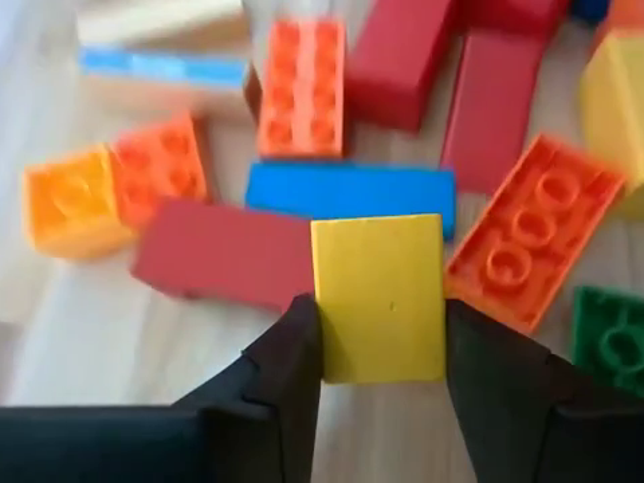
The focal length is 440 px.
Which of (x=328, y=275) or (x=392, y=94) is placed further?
(x=392, y=94)

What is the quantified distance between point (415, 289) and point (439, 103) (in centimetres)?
11.4

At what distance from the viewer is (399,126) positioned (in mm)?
175

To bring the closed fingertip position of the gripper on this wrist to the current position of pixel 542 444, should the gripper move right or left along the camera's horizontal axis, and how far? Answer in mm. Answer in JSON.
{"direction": "right", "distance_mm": 17}

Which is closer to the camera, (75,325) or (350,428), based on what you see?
(350,428)

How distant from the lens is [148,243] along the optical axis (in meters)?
0.141

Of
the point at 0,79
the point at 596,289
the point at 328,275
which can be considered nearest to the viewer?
the point at 328,275

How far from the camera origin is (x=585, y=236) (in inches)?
5.22

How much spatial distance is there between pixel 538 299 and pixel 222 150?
0.134 m

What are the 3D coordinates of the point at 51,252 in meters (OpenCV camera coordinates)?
(-0.100, 0.004, 0.163)

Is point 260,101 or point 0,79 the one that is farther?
point 0,79

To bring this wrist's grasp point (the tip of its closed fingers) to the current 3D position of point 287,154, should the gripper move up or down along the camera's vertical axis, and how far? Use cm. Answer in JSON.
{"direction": "up", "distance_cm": 5.2}

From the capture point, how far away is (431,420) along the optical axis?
0.139m

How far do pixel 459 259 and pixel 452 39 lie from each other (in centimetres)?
11.1

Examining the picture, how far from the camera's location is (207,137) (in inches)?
7.39

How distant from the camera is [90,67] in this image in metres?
0.178

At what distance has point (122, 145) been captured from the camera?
0.548 feet

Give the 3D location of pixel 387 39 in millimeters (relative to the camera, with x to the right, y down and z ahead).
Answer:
(24, -75, 161)

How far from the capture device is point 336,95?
166 millimetres

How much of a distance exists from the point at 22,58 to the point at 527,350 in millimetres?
260

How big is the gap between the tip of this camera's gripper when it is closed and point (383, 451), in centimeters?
5.6

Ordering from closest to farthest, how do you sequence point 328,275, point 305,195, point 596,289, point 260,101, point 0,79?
point 328,275, point 596,289, point 305,195, point 260,101, point 0,79

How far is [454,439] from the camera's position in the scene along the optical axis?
13.6cm

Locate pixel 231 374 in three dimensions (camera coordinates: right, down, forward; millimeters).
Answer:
(-14, 21, 68)

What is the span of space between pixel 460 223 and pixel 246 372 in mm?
117

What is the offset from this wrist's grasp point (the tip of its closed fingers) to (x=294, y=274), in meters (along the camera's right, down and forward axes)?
(-0.023, -0.010, 0.023)
